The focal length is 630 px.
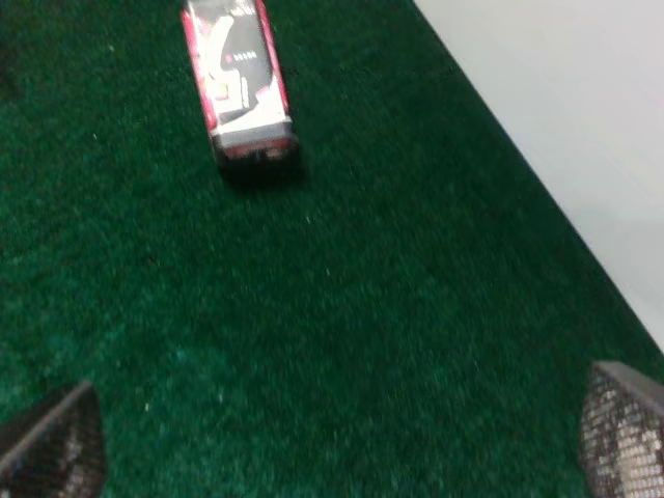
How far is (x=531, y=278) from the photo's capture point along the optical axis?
36.9 cm

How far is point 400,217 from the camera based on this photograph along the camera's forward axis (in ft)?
1.19

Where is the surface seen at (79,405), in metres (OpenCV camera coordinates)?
(-0.040, 0.024, 0.100)

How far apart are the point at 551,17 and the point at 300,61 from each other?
0.453ft

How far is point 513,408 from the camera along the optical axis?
1.181 ft

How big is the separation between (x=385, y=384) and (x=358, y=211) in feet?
0.32

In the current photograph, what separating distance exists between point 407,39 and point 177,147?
0.482 ft

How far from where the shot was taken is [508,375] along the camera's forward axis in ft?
1.19

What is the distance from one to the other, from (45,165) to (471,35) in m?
0.24

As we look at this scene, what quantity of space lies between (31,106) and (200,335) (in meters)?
0.15

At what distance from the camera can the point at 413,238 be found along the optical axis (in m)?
0.36

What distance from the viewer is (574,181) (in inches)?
13.79

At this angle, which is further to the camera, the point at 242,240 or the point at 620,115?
the point at 242,240

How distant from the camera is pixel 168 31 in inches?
13.85

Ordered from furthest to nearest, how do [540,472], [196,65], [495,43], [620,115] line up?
1. [540,472]
2. [495,43]
3. [196,65]
4. [620,115]

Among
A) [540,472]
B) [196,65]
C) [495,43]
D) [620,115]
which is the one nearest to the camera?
[620,115]

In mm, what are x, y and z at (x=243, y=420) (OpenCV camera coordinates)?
(-48, 91, 338)

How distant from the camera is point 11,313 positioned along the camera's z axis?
0.33 meters

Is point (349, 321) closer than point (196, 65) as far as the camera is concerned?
No

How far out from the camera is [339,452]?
13.53 inches

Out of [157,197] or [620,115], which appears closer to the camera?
[620,115]

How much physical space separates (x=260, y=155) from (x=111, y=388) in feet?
0.47

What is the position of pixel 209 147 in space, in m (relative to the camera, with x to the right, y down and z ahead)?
(-0.069, -0.056, 0.349)
